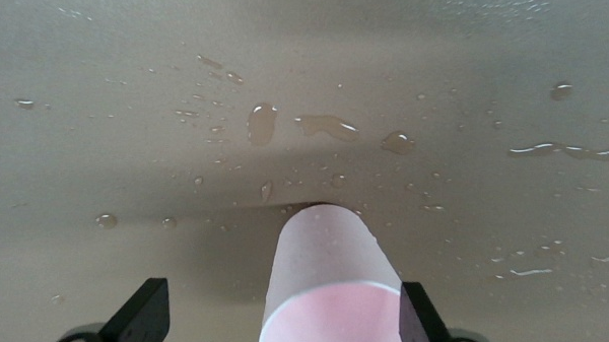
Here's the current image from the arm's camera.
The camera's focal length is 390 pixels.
Input: How far does the arm still need to advance before the fingertips are even with the cup in inches?
Output: 1.2 inches
Input: distance left right from fingers to the cup in inches?
Output: right by 0.8 inches
Input: Along the gripper frame's vertical axis, how far is the cup from where the gripper points in inches?
Output: down by 1.4 inches
